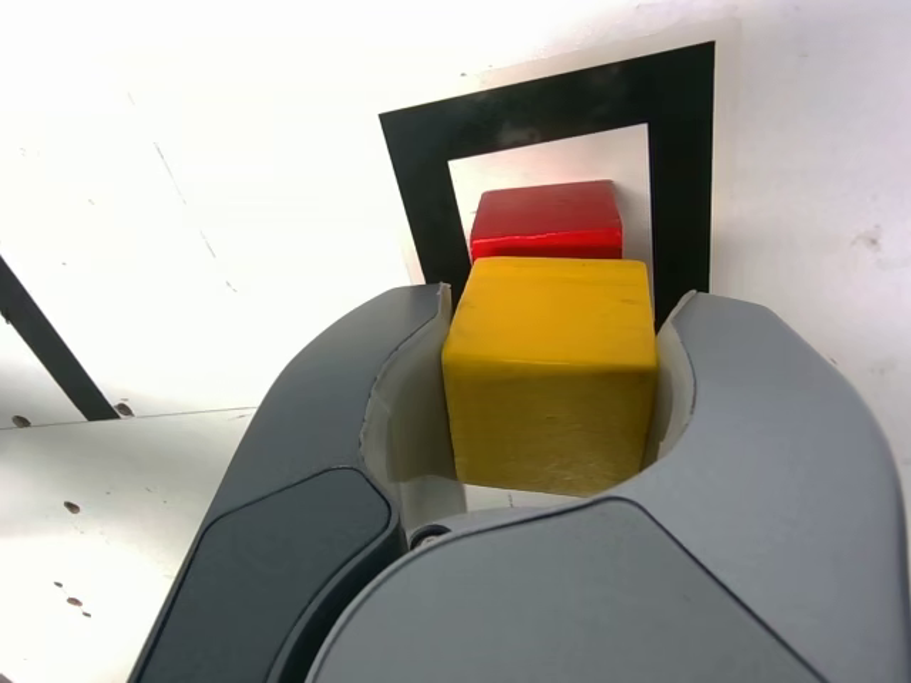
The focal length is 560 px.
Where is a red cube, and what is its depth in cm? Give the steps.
Position in the image: (558, 221)
Opposite edges: (474, 221), (619, 219)
Span in pixels = √((619 − 474)² + (221 − 219)²) = 145 px
Physical span ≈ 4.1 cm
Depth = focal length × physical span ÷ span in pixels = 560 × 4.1 ÷ 145 = 15.8 cm
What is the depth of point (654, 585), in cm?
5.4
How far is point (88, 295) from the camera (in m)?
0.23
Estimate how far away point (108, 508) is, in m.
0.32
